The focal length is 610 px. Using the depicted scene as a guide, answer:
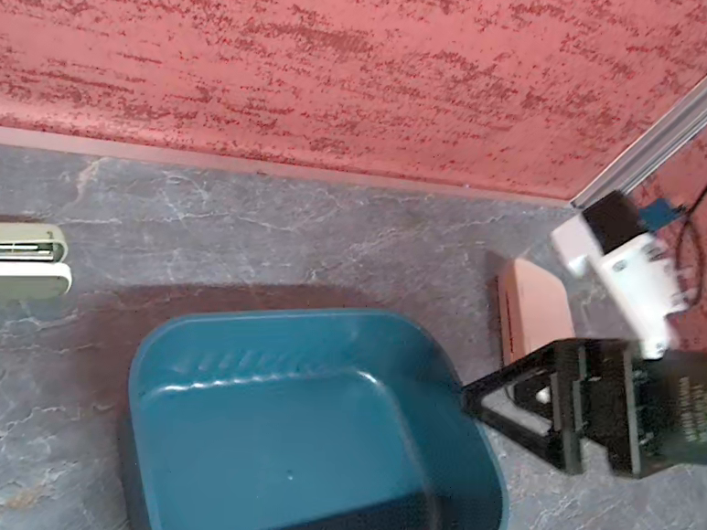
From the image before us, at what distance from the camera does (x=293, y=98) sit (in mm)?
575

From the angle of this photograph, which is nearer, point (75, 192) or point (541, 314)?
point (75, 192)

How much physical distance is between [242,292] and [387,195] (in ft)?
0.783

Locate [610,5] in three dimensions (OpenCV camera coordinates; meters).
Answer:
(0.248, -0.241, 0.644)

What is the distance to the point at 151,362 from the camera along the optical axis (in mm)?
368

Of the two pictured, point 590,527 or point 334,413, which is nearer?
point 334,413

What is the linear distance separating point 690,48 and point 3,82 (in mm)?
725

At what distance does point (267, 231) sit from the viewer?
53.7 centimetres

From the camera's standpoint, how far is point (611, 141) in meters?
0.857

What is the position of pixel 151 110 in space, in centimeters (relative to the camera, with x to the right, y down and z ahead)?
(-17.9, -12.7, 51.9)

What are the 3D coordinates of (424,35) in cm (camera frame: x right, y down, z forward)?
(6.1, -19.8, 57.5)

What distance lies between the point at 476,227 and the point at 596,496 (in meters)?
0.285

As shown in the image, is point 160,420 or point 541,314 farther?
point 541,314

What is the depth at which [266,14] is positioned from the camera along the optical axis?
1.608 ft

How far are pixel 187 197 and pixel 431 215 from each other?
0.289m

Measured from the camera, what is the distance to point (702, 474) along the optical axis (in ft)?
2.237

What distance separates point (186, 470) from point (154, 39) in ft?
0.998

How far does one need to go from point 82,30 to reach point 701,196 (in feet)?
2.433

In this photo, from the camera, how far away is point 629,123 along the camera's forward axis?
0.840 meters

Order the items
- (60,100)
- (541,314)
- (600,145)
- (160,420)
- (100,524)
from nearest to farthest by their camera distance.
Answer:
1. (100,524)
2. (160,420)
3. (60,100)
4. (541,314)
5. (600,145)

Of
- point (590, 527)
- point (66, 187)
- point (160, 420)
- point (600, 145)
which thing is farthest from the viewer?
point (600, 145)

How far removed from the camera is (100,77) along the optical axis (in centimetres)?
47.2

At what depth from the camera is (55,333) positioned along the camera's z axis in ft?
1.231
